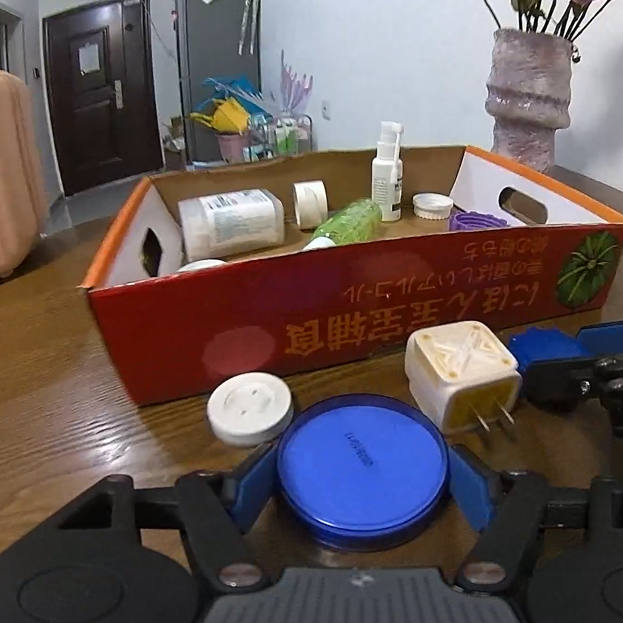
Q: Reading across the image the way English is read, which one comes earlier, the small white lid at <249, 408> or the white plug adapter?
A: the small white lid
Q: Which way should I slide the crop box to centre the white plug adapter, left or right?
A: right
Q: Which side of the small white lid at <249, 408>, right or left as the camera sees it, would you poke so that it slides closer to the flat round blue lid at <361, 469>?
A: left
